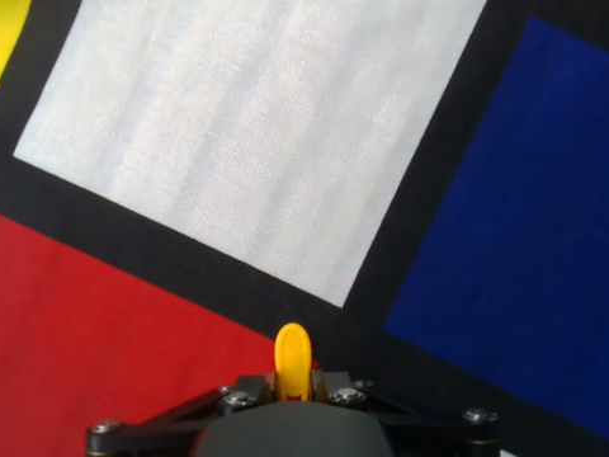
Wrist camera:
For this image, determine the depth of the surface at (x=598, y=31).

Around 0.260 metres

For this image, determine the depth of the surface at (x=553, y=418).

Around 0.265 metres

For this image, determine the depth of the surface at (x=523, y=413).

Around 0.265 metres

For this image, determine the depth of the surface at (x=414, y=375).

Around 0.265 metres

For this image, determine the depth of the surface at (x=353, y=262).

Around 0.264 metres

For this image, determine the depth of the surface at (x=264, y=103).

Around 0.262 metres

